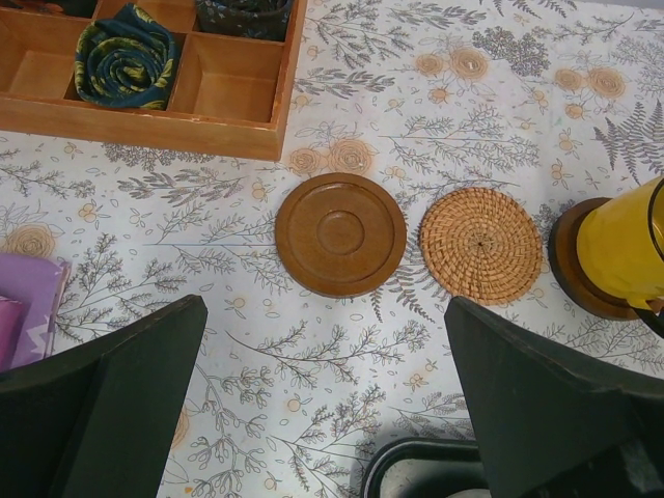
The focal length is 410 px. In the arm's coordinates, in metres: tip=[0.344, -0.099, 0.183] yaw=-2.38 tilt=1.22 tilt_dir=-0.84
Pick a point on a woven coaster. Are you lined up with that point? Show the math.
Woven coaster: pixel (480, 243)
Going straight down, the gripper lands at: (311, 353)
Error right in the image ≈ 0.143 m
Error up in the image ≈ 0.092 m
Image right, in the arm's axes = (cos(yaw), sin(yaw)) = (cos(-2.38), sin(-2.38)) = (-0.724, -0.690)
Image up, in the arm's axes = (-sin(yaw), cos(yaw)) = (0.690, -0.724)
Move = error right × image right + error up × image up = 0.143 × (-0.724, -0.690) + 0.092 × (0.690, -0.724) = (-0.040, -0.165) m
New position = tip + move = (0.344, -0.099) + (-0.040, -0.165) = (0.304, -0.264) m
Length of the move = √((-0.040)² + (-0.165)²) = 0.170 m
Lined up (within 0.02 m)? 0.170 ≥ 0.02, so no
